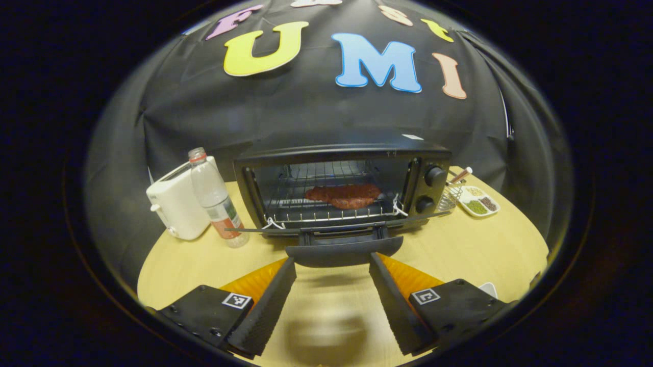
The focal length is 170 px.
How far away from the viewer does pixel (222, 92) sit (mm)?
411 millimetres.
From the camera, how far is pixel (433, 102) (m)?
0.489 metres.
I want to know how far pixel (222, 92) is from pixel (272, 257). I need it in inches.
25.1 inches.
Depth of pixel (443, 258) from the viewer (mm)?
210 millimetres.
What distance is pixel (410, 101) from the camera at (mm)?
490 millimetres.
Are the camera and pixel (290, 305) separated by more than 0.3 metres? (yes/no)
No.
